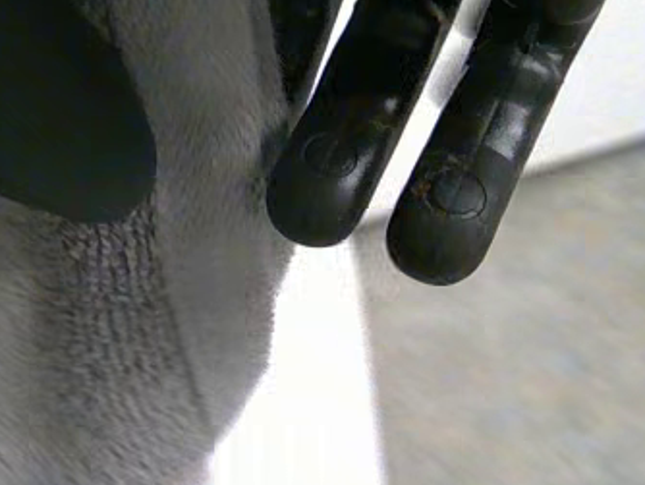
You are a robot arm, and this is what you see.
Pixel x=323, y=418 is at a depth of 548 mm.
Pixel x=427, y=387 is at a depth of 735 mm.
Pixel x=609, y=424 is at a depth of 658 mm.
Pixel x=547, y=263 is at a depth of 783 mm.
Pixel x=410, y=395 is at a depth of 734 mm.
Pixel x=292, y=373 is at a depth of 504 mm.
